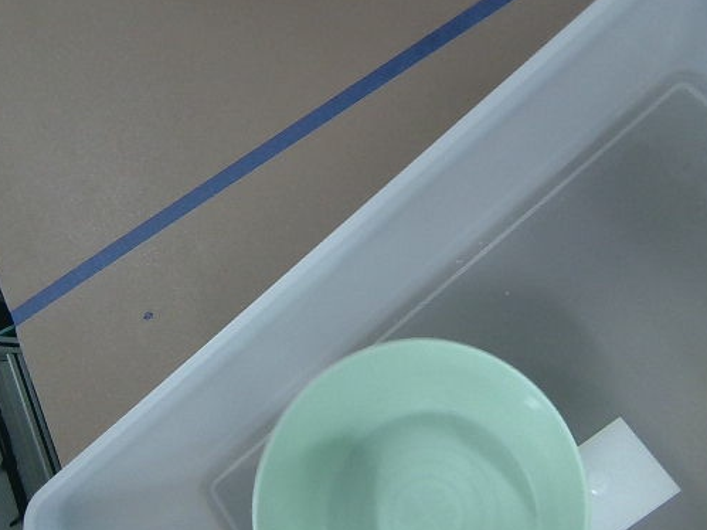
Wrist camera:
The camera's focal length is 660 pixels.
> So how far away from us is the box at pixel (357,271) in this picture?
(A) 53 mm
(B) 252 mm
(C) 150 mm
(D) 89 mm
(B) 252 mm
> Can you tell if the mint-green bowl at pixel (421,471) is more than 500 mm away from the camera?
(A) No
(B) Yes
(A) No
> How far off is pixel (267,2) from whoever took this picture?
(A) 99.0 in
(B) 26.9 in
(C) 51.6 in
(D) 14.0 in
(D) 14.0 in
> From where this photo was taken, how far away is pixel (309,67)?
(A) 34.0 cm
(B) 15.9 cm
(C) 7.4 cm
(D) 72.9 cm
(A) 34.0 cm
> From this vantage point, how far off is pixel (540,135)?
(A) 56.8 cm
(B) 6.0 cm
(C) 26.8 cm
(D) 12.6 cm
(C) 26.8 cm
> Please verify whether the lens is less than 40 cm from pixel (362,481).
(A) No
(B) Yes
(B) Yes
